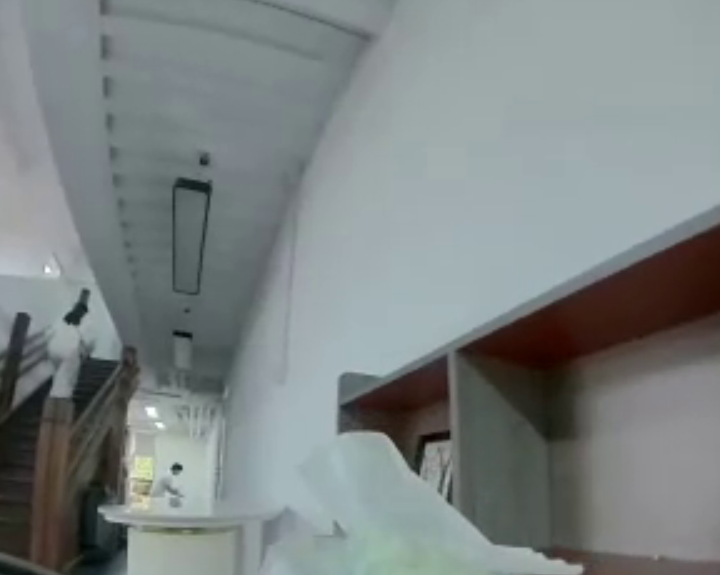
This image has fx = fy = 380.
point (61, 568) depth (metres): 1.647
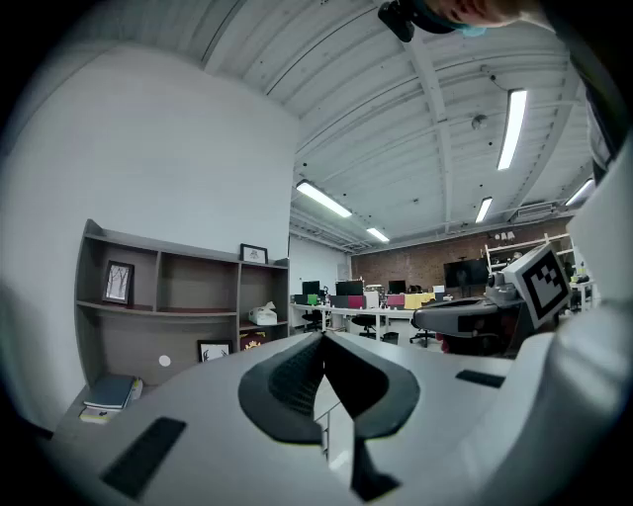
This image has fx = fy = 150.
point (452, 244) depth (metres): 3.753
